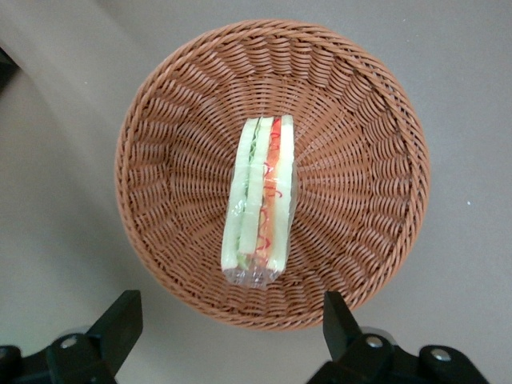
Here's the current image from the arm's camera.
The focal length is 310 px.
Query: Would a person carrying the round reddish-brown wicker basket seen at x=364, y=144 over to the triangular wrapped sandwich seen at x=260, y=201 have to move it toward the right or the left side of the photo?
Result: left
Query: To steer the gripper away from the round reddish-brown wicker basket seen at x=364, y=144, which vertical direction in the image is correct?
Result: down
Query: Is 0.4 meters forward too short, in the sense that the gripper's fingertips would stop short of the round reddish-brown wicker basket seen at x=364, y=144? True or false?
Result: false
